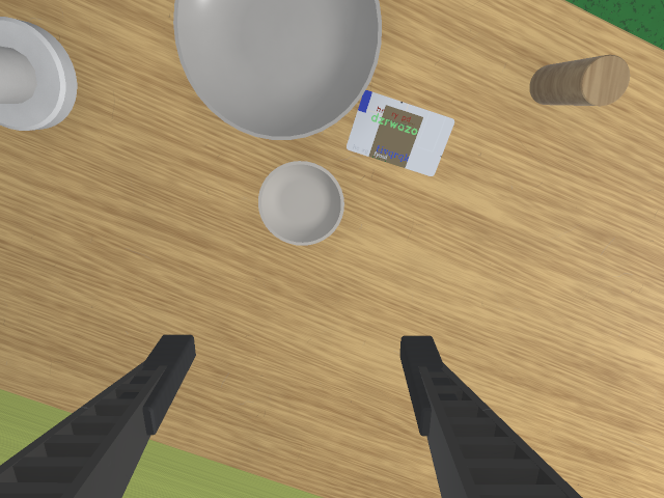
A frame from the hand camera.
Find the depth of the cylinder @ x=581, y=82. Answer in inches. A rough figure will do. 12
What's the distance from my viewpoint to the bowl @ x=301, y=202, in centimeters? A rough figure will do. 41
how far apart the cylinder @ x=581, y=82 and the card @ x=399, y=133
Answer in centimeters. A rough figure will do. 15
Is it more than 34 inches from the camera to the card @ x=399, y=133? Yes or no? No.
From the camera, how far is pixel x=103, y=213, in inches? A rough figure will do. 17
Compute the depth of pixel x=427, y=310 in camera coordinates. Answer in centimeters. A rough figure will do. 45
